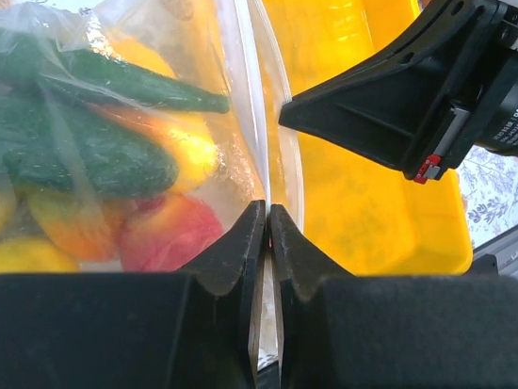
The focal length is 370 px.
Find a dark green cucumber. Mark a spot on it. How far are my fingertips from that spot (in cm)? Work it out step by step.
Where the fingertips would meet: at (267, 211), depth ≈ 14.9 cm
Dark green cucumber: at (69, 69), depth ≈ 21.2 cm
Forward = object depth − fingertip depth = 21.2 − 14.9 = 6.3 cm
Right of the fingertips ≈ -11.5 cm
Down from the fingertips ≈ -7.4 cm
Total distance = √(forward² + right² + down²) = √(6.3² + (-11.5)² + (-7.4)²) = 15.1 cm
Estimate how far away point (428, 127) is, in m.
0.21
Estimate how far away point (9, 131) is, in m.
0.20
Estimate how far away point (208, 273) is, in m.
0.08
